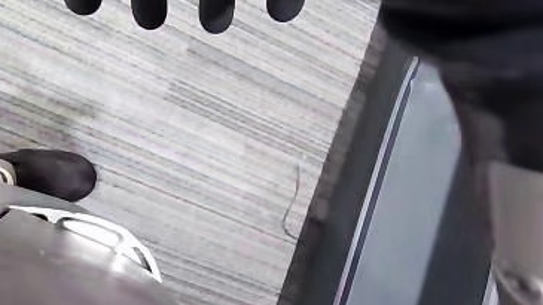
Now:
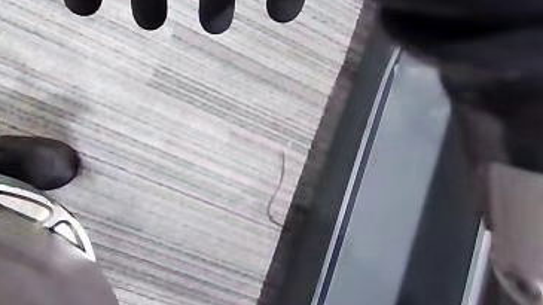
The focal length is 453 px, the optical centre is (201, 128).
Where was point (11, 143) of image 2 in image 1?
[32, 157]
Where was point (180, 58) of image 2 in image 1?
[196, 72]
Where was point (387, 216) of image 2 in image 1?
[404, 231]
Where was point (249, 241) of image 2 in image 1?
[264, 255]
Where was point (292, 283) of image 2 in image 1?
[307, 297]
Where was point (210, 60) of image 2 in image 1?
[226, 74]
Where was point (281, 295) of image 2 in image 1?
out of view
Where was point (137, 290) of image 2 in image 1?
hidden
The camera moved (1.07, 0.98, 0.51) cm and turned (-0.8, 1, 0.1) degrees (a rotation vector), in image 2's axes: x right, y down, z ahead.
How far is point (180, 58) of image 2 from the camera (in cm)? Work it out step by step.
Match in image 1: (196, 72)
Lens distortion: small
Corrected for the turn = (196, 72) rotated by (0.8, -1, -0.1) degrees = (188, 66)
Parallax in x = 188 - 180 = 8 px, too small to triangulate
Estimated depth ~ 61.1 cm
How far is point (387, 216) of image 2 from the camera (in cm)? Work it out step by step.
Match in image 1: (404, 231)
Lens distortion: small
Corrected for the turn = (404, 231) rotated by (0.8, -1, -0.1) degrees = (394, 223)
Parallax in x = 394 - 387 = 7 px, too small to triangulate
Estimated depth ~ 55.4 cm
